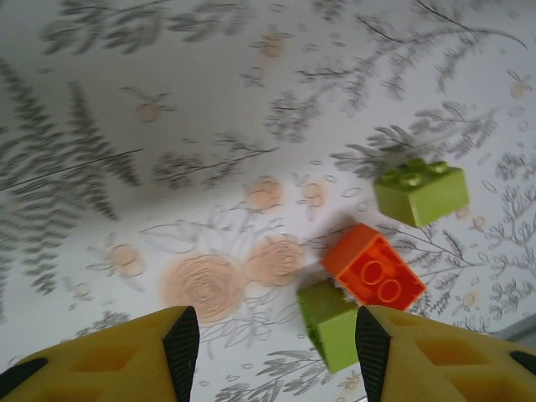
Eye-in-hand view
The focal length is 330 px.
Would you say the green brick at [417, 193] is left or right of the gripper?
Right, as far as I can tell.
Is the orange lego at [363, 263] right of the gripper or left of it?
I'm going with right.
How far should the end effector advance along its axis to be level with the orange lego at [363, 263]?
6.5cm from the fingertips.
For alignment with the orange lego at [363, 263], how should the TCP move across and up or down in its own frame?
Go 4.5cm to the right and 2.8cm down.
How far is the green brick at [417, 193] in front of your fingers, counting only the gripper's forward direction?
The green brick at [417, 193]: 6.8cm.
